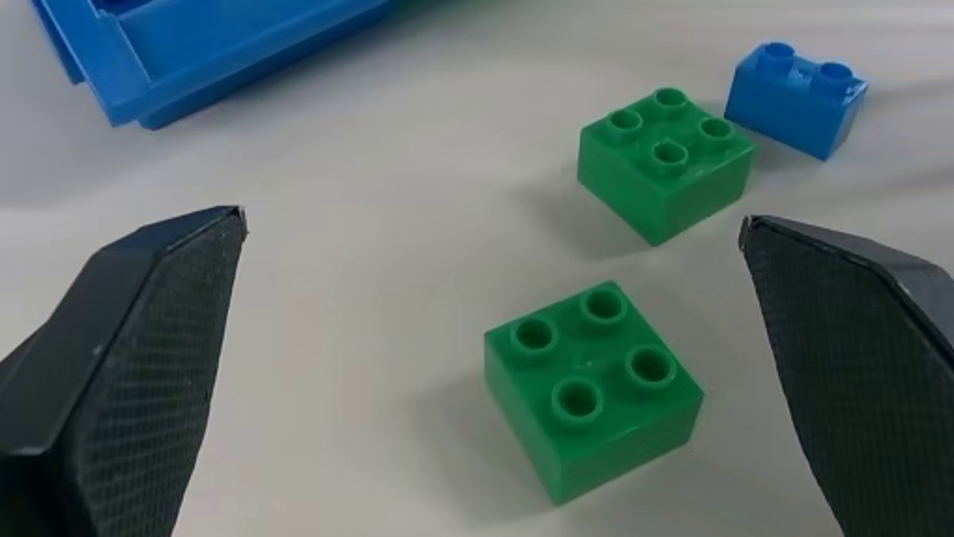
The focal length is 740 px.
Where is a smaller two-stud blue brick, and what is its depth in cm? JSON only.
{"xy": [801, 94], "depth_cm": 20.1}
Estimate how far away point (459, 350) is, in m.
0.162
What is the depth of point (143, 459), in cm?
6.9
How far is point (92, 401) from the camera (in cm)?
6.1
